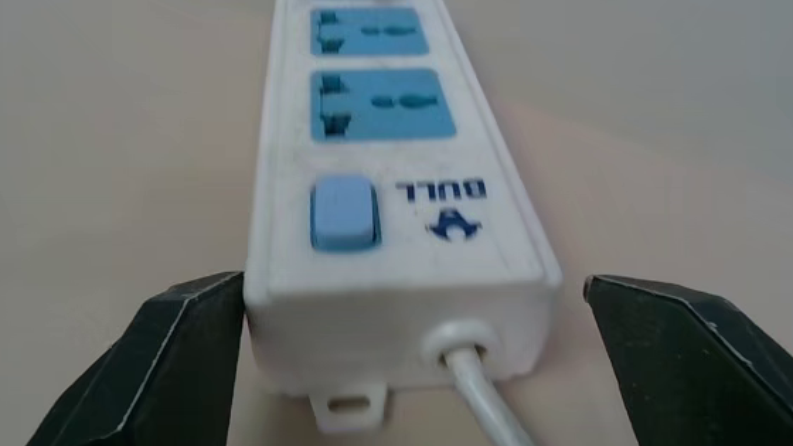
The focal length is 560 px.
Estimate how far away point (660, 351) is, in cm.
8.0
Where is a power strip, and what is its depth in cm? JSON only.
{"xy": [385, 150], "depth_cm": 12.4}
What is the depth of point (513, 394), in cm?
12.0
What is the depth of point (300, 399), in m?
0.121
